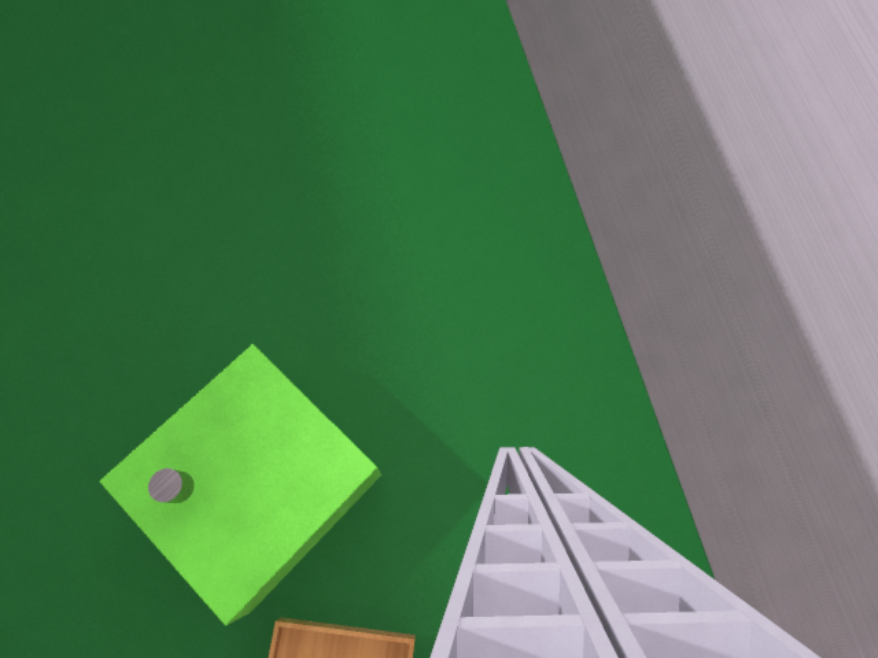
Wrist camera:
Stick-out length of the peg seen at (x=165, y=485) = 17 mm
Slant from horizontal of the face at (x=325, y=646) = 0°
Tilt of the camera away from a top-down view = 19°
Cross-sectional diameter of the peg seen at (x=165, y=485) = 16 mm
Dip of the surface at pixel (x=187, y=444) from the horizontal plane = 0°
